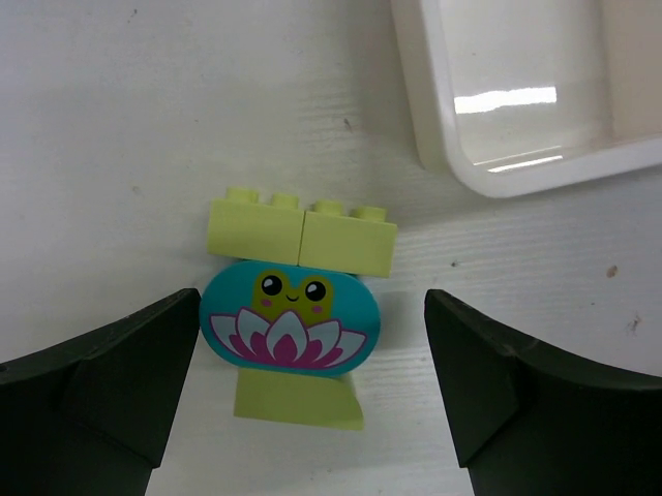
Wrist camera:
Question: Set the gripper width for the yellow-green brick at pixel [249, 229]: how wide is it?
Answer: 1.9 cm.

